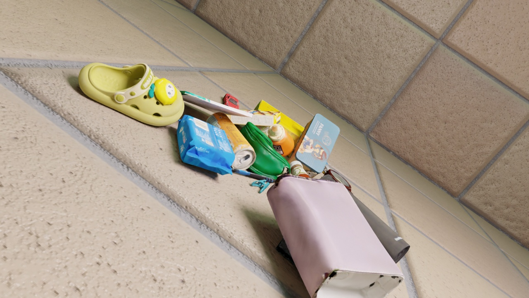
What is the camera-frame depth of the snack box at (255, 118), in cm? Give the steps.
Edges: (226, 115), (280, 117)
Real span parallel to the image plane ~ 14.3 cm
Apparent span = sqrt((280 - 226)**2 + (117 - 115)**2) = 54 px
Focal length ~ 380 px
Depth = focal length * real span / apparent span = 380 * 14.3 / 54 = 100.6 cm
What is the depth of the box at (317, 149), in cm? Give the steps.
Edges: (327, 118), (298, 176)
Real span parallel to the image plane ~ 17.3 cm
Apparent span = sqrt((327 - 298)**2 + (176 - 118)**2) = 65 px
Depth = focal length * real span / apparent span = 380 * 17.3 / 65 = 101.1 cm
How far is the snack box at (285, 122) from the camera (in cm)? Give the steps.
Edges: (260, 100), (299, 137)
Real span parallel to the image plane ~ 16.1 cm
Apparent span = sqrt((299 - 260)**2 + (137 - 100)**2) = 54 px
Depth = focal length * real span / apparent span = 380 * 16.1 / 54 = 113.3 cm
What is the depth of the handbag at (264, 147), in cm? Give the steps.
Edges: (240, 129), (277, 176)
Real span parallel to the image plane ~ 13.5 cm
Apparent span = sqrt((277 - 240)**2 + (176 - 129)**2) = 60 px
Depth = focal length * real span / apparent span = 380 * 13.5 / 60 = 85.5 cm
